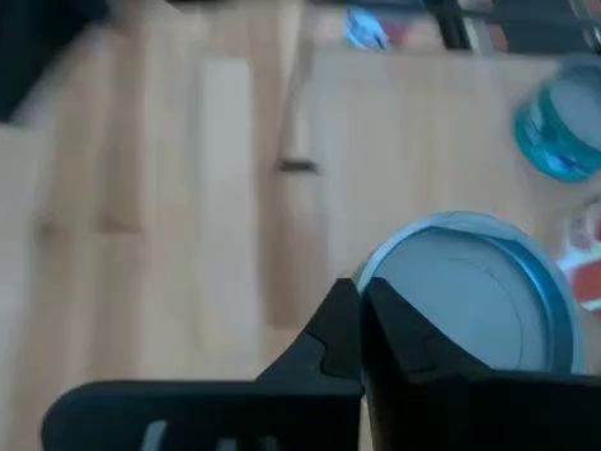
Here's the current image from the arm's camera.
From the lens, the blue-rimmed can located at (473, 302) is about 11 centimetres away.
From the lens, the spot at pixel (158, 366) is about 31 centimetres away.
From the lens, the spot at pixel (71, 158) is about 36 centimetres away.
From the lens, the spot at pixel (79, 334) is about 31 centimetres away.
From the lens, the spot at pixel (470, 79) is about 46 centimetres away.
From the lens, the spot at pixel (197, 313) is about 32 centimetres away.
